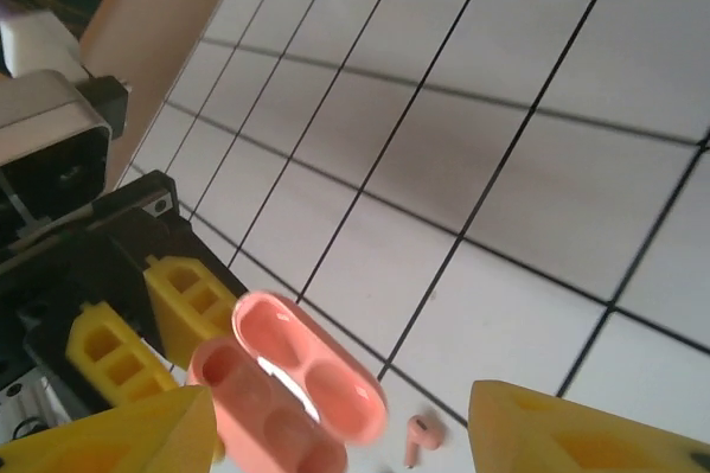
**To keep clear of the pink earbud near (423,430), which way should the gripper head, left or right, from the camera's view?**
Left

**Cropping slivers off the image's lower edge, which object is lost sooner, the pink earbud near (423,430) or the lid?**
The pink earbud

**Suppose someone at the camera is told the lid is rightward of the pink earbud near (423,430). Were they told the truth?**
No

**Suppose you list the objects from nearest to farthest relative to the camera. Is the pink earbud near (423,430) listed earlier than the lid?**
No

**With image rows numbered from the top starting at zero, is the row number of the lid smaller than that of the pink earbud near (423,430)?**
Yes

